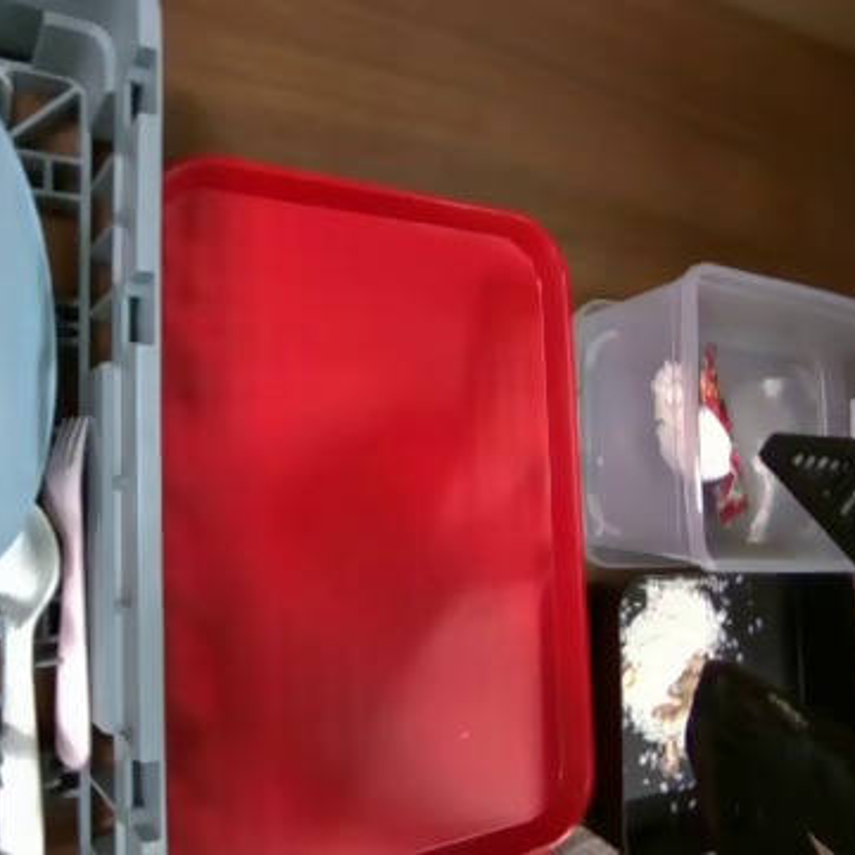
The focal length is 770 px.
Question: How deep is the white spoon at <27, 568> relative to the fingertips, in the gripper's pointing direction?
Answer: 20.3cm ahead.

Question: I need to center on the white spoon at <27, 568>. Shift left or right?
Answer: Looks like left.

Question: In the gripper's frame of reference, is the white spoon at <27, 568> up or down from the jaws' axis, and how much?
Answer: It's 12.9cm down.

